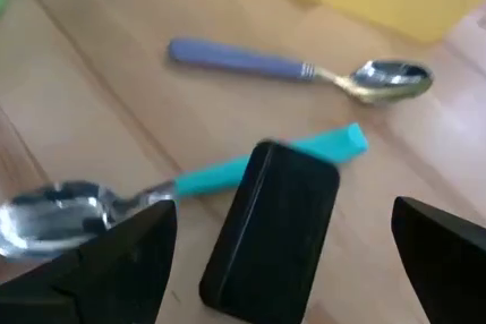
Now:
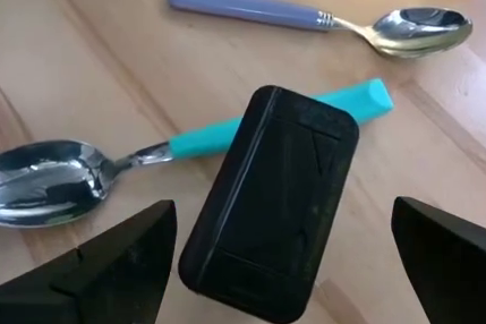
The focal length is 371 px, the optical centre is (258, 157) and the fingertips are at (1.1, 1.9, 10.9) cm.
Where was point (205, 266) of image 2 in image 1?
[221, 289]
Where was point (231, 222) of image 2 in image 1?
[241, 252]
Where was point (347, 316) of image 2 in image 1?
out of view
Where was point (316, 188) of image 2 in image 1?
[308, 222]
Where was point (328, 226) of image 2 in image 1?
[317, 253]
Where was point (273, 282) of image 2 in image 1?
[276, 300]
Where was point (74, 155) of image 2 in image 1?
[90, 194]
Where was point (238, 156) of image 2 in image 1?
[245, 199]
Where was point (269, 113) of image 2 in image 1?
[267, 164]
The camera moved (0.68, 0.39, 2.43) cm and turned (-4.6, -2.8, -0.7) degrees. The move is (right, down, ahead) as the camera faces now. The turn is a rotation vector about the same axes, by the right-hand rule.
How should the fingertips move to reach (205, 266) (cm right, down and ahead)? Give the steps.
Match in image 1: (221, 289)
Lens distortion: small
With the camera's turn undone = (221, 289) rotated by (4.6, 2.8, 0.7) degrees = (239, 256)
Parallax in x = 239 − 205 = 34 px
Pixels from centre = 239 − 258 = -19 px
Depth = (focal length × move right − pixels from centre × move ahead) ÷ parallax = (371 × 0.68 − (-19) × 2.43) ÷ 34 = (252.28 − (-46.17)) ÷ 34 = 298.45 ÷ 34 = 8.8 cm
Right of the camera = (x − centre x) × depth ÷ focal length = (205 − 258) × 8.8 ÷ 371 = -1.3 cm
Down from the camera = (y − centre y) × depth ÷ focal length = (266 − 157) × 8.8 ÷ 371 = 2.6 cm
Offset = (right, down, depth) − fingertips = (-1.3, 2.6, 8.8) − (1.1, 1.9, 10.9) = (-2.4, 0.7, -2.1) cm
Between the fingers? maybe
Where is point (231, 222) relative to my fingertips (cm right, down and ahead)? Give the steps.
Match in image 1: (241, 252)
Lens distortion: small
With the camera's turn undone = (241, 252) rotated by (4.6, 2.8, 0.7) degrees = (258, 221)
Parallax in x = 258 − 231 = 27 px
Pixels from centre = 258 − 258 = 0 px
Depth = (focal length × move right − pixels from centre × move ahead) ÷ parallax = (371 × 0.68 − 0 × 2.43) ÷ 27 = (252.28 − 0) ÷ 27 = 252.28 ÷ 27 = 9.3 cm
Right of the camera = (x − centre x) × depth ÷ focal length = (231 − 258) × 9.3 ÷ 371 = -0.7 cm
Down from the camera = (y − centre y) × depth ÷ focal length = (222 − 157) × 9.3 ÷ 371 = 1.6 cm
Offset = (right, down, depth) − fingertips = (-0.7, 1.6, 9.3) − (1.1, 1.9, 10.9) = (-1.8, -0.3, -1.6) cm
Between the fingers? yes
